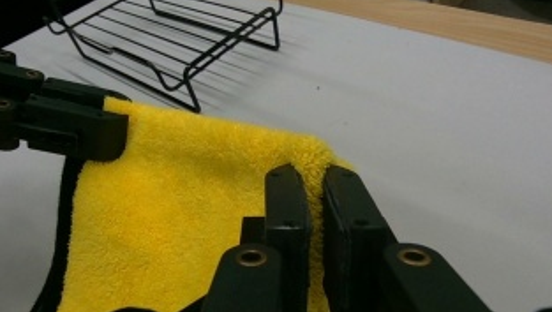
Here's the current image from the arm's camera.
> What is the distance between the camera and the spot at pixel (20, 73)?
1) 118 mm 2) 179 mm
2
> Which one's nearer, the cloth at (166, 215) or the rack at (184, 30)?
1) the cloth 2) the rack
1
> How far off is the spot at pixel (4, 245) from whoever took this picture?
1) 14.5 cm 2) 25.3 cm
2
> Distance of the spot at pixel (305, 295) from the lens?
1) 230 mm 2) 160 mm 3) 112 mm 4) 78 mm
4
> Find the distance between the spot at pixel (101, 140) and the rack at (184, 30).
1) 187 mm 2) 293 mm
2
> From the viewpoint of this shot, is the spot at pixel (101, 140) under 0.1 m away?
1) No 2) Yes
1
